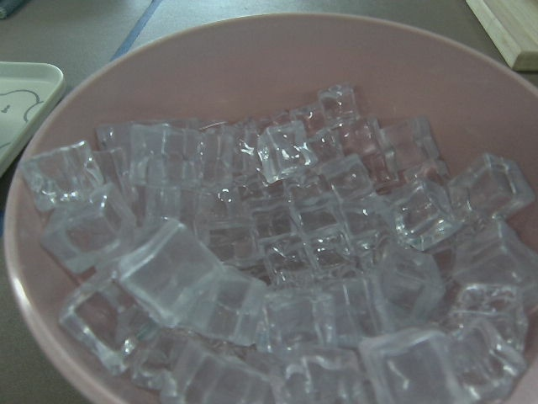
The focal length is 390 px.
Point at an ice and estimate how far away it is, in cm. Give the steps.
Position in the image: (64, 174)
Edge pixels: (29, 187), (97, 165)
Apparent size = √((97 − 29)² + (187 − 165)²) = 71 px
Physical size ≈ 2.7 cm
Depth = focal length × physical size / apparent size = 390 × 2.7 / 71 = 14.8 cm
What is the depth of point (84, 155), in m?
0.154
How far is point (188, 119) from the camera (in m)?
0.215
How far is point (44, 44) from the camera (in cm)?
38.7
